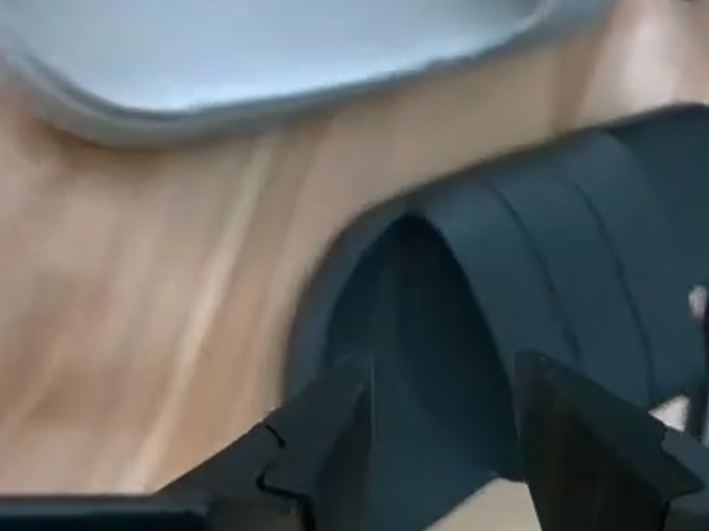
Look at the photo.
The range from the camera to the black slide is 17.3 cm.
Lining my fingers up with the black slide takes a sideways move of 3.0 cm right.
